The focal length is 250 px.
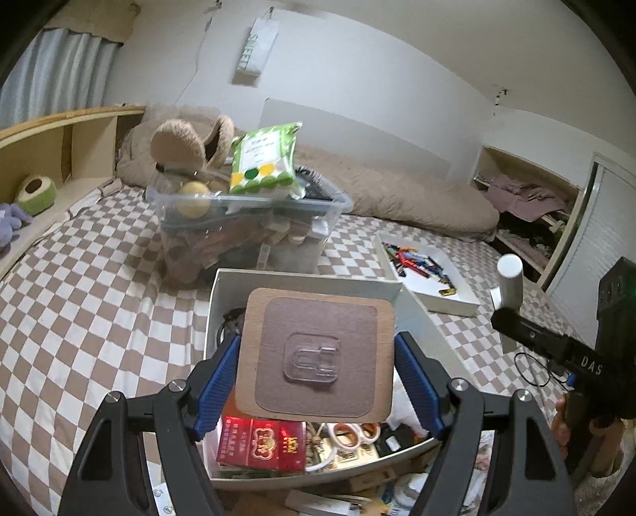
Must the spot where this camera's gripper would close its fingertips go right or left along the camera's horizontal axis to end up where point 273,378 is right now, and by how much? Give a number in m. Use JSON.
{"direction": "left", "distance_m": 0.018}

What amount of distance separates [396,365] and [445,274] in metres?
0.746

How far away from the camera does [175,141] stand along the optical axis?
0.279 meters

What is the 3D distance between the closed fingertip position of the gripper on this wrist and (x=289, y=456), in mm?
143

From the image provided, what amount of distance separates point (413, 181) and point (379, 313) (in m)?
1.137

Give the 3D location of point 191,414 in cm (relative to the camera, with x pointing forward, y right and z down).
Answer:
(6.4, -4.2, 4.8)

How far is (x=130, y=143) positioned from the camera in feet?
2.063

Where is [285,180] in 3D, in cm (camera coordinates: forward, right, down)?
(34.2, -4.5, -13.5)

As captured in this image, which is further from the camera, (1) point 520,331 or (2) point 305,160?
(2) point 305,160

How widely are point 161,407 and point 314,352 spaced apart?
0.068 meters

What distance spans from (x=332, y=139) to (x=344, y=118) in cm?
12.7

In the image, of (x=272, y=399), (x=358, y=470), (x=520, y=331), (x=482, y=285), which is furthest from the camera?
(x=482, y=285)

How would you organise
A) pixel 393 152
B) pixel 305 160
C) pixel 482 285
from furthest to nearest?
1. pixel 393 152
2. pixel 305 160
3. pixel 482 285

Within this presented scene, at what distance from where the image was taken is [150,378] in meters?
0.247

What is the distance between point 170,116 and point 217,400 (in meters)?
1.083

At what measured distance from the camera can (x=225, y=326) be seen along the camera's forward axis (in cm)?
30.9

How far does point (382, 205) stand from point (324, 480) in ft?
3.146

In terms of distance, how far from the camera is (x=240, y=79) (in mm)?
819

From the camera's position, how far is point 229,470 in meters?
0.167

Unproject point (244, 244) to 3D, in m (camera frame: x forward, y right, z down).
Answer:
(0.421, -0.127, -0.049)

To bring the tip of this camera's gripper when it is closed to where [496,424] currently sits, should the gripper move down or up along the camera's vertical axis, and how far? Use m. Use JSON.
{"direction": "down", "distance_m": 0.020}

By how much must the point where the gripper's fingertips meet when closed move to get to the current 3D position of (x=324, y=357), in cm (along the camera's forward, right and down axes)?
(-2.7, 0.4, 0.3)

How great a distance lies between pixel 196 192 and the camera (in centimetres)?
32.4

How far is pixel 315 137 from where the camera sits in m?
1.059

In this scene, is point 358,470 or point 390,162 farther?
point 390,162

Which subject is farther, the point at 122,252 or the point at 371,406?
the point at 122,252

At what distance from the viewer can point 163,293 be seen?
1.270ft
